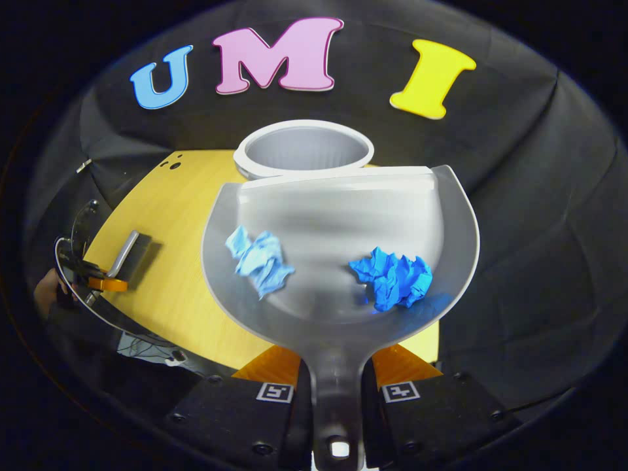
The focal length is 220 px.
Between the dark blue paper ball located at column 392, row 278 and the light blue paper ball located at column 259, row 260, which is further from where the shot was taken?
The light blue paper ball.
Between the dustpan located at column 340, row 216 and the surface at column 188, row 169, which is further from where the shot was taken?
The surface at column 188, row 169.
Between the surface at column 385, row 93 and the surface at column 380, row 207, which is further from where the shot was taken?
The surface at column 385, row 93.
Between the surface at column 283, row 312 and the surface at column 408, row 114, which is further from where the shot was taken?
The surface at column 408, row 114.
Between the surface at column 294, row 380 and the surface at column 358, row 180, which is further from where the shot was taken?
The surface at column 358, row 180.
Can you estimate how far the dustpan located at column 340, row 216 is from the dark blue paper ball located at column 392, row 278?
69 mm.
Say how far the surface at column 188, row 169 is from the light blue paper ball located at column 259, row 260.
651 mm.
Can you estimate how far the surface at column 294, row 380 is from the surface at column 385, row 93?
553 mm.
